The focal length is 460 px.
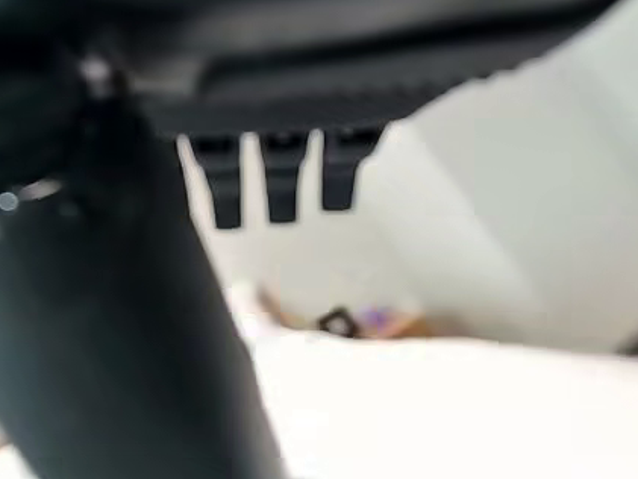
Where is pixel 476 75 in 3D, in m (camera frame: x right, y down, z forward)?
(0.020, -0.021, 0.060)

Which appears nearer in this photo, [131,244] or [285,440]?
[131,244]

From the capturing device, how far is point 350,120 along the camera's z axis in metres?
0.075

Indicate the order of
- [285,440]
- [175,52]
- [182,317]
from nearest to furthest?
[175,52], [182,317], [285,440]

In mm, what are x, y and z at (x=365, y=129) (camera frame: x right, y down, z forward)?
(11, -25, 104)

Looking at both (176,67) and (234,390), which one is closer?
(176,67)

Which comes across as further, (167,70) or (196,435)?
(196,435)

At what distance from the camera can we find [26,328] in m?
0.059

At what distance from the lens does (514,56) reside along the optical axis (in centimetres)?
5.7

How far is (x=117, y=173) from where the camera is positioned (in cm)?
6.1

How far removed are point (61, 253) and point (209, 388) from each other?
3.5 cm

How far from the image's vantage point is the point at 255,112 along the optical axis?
6.7cm

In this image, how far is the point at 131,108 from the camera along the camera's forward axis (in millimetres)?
62

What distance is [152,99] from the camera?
58 millimetres

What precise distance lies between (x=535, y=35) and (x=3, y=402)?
0.086 metres

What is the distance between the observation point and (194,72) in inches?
2.04

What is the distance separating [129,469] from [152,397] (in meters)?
0.015

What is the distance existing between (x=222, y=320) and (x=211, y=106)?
3.8 centimetres

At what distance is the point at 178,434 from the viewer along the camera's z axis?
0.251 ft

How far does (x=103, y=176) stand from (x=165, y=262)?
0.016 meters

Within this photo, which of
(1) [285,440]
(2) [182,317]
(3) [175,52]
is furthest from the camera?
(1) [285,440]

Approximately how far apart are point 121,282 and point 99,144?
0.020m

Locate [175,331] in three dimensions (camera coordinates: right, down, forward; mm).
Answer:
(-23, 14, 71)
